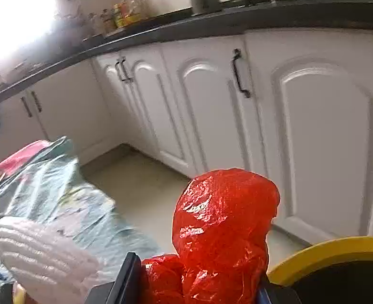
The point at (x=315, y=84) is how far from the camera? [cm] 53.9 cm
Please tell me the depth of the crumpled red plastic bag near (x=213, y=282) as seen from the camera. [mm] 94 mm
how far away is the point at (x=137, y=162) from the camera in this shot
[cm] 175.0 cm
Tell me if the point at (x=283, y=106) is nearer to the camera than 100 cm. Yes
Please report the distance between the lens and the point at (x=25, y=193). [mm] 476 mm
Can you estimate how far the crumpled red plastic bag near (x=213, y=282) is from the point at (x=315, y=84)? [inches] 21.4 in
